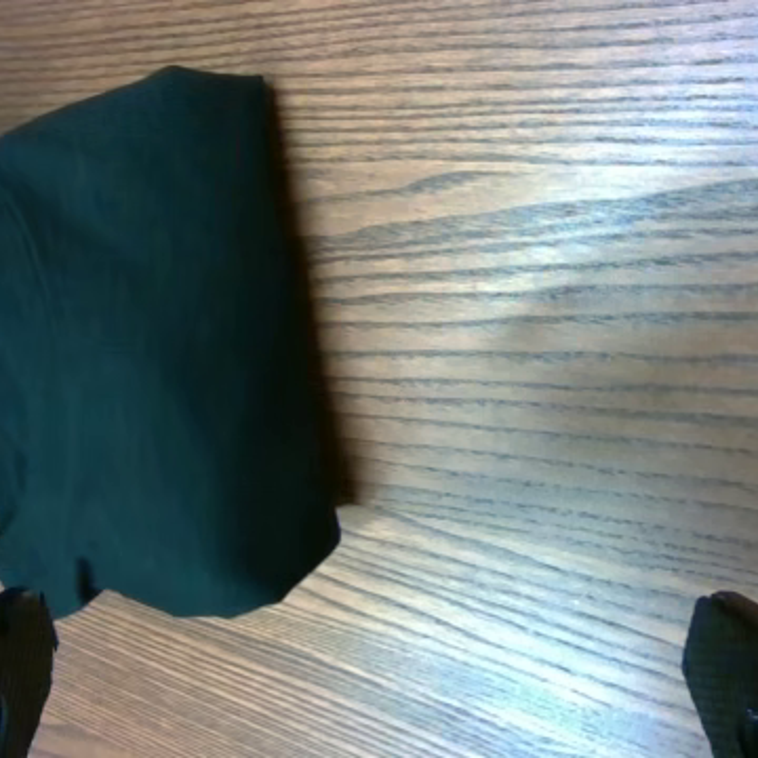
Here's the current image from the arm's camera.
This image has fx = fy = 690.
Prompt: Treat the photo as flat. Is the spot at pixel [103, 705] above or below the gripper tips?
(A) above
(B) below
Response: (B)

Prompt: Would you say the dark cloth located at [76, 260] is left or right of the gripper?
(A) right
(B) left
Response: (B)

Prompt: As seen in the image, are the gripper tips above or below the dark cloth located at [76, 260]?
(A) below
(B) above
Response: (A)

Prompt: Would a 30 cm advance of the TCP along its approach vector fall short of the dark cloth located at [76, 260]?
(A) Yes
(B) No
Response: (B)

